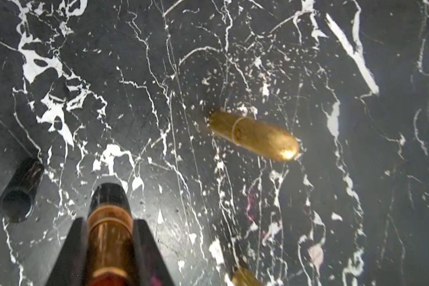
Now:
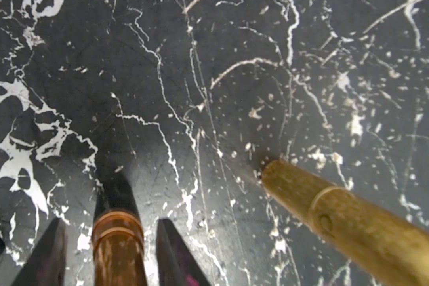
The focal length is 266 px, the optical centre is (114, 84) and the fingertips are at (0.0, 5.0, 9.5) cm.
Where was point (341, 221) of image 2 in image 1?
[244, 129]
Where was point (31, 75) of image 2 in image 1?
[64, 54]
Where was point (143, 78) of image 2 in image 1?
[137, 57]
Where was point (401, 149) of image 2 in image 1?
[291, 104]
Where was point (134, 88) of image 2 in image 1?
[131, 64]
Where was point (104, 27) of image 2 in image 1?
[112, 23]
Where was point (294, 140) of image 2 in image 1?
[229, 98]
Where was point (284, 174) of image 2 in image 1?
[221, 117]
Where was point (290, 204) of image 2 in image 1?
[225, 133]
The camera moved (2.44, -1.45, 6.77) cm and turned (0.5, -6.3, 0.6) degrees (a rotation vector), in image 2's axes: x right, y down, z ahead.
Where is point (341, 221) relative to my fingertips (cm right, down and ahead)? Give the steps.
In image 1: (244, 129)
Lens distortion: small
Corrected for the turn = (244, 129) rotated by (-0.5, 6.3, -0.6) degrees = (283, 133)
Parallax in y = 133 - 221 = -88 px
Pixels from centre = 133 - 84 = 49 px
Depth = (focal length * move down - pixels from centre * move ahead) / parallax = (266 * (-1.45) - 49 * 6.77) / (-88) = (-385.7 - 331.73) / (-88) = -717.43 / (-88) = 8.2 cm
Right of the camera ~ 7.0 cm
Down from the camera ~ 4.0 cm
Offset = (right, down, depth) - fingertips = (7.0, 4.0, 8.2) - (0.0, 5.0, 9.5) = (7.0, -1.0, -1.3) cm
Is that point where the fingertips would close? no
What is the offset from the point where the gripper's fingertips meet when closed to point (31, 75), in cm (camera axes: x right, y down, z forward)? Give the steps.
In image 1: (64, 54)
Lens distortion: small
Corrected for the turn = (64, 54) rotated by (-0.5, 6.3, -0.6) degrees = (94, 57)
Parallax in x = 94 - 31 = 63 px
Pixels from centre = 94 - 114 = -20 px
Depth = (focal length * move right - pixels from centre * move ahead) / parallax = (266 * 2.44 - (-20) * 6.77) / 63 = (649.04 - (-135.4)) / 63 = 784.44 / 63 = 12.5 cm
Right of the camera = (x - centre x) * depth / focal length = (31 - 114) * 12.5 / 266 = -3.9 cm
Down from the camera = (y - centre y) * depth / focal length = (75 - 84) * 12.5 / 266 = -0.4 cm
Offset = (right, down, depth) - fingertips = (-3.9, -0.4, 12.5) - (0.0, 5.0, 9.5) = (-3.9, -5.4, 3.0) cm
Is that point where the fingertips would close? no
